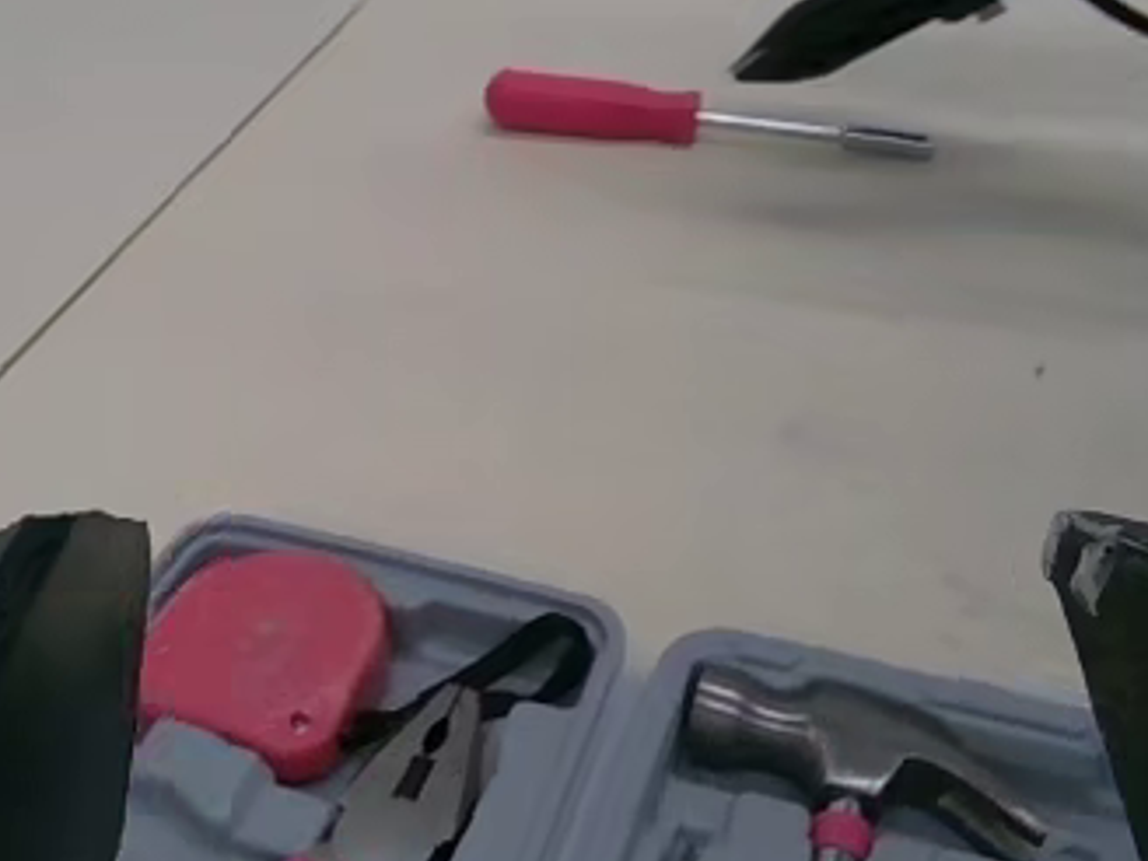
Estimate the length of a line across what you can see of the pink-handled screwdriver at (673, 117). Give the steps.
Real size ≈ 16.8 cm
Opposite edges: (486, 97), (932, 146)
Apparent size = √((932 − 486)² + (146 − 97)²) = 449 px
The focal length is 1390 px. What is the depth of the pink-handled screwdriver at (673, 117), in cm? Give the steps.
Distance from the camera = focal length × real size ÷ apparent size = 1390 × 16.8 ÷ 449 = 52.0 cm
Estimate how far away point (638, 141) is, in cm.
53.3
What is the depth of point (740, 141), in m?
0.526
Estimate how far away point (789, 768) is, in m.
0.286
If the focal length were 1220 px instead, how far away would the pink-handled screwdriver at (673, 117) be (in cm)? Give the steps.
Distance from the camera = focal length × real size ÷ apparent size = 1220 × 16.8 ÷ 449 = 45.6 cm
